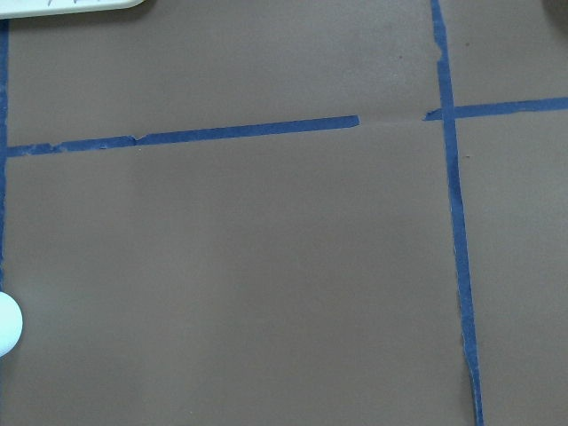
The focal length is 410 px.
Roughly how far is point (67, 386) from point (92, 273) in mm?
96

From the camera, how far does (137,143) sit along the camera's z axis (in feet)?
1.185

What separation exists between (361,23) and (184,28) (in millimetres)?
157

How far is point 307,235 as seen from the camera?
33.8 centimetres

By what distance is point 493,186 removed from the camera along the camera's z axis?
32.6cm

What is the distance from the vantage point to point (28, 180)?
368 mm

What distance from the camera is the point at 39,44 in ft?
1.250

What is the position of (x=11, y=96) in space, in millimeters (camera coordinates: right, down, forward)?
(-253, -107, 378)

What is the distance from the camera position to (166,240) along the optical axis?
1.147ft

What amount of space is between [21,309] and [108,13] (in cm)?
27.6

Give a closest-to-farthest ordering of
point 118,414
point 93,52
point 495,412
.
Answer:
1. point 495,412
2. point 118,414
3. point 93,52

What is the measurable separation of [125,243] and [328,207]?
0.579ft

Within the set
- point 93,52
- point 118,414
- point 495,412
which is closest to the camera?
point 495,412

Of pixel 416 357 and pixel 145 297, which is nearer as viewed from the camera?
pixel 416 357

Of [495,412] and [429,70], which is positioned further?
[429,70]

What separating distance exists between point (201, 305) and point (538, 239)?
273 mm

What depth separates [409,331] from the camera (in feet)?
1.056

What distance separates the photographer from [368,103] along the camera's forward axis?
34.3cm

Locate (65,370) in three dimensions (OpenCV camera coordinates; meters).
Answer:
(-0.186, 0.135, 0.347)

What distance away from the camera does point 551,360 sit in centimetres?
30.9

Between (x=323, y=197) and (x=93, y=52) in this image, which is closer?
(x=323, y=197)

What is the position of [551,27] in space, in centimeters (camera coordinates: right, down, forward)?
(21.8, -15.1, 33.4)

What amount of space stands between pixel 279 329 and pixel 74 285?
18.1 centimetres
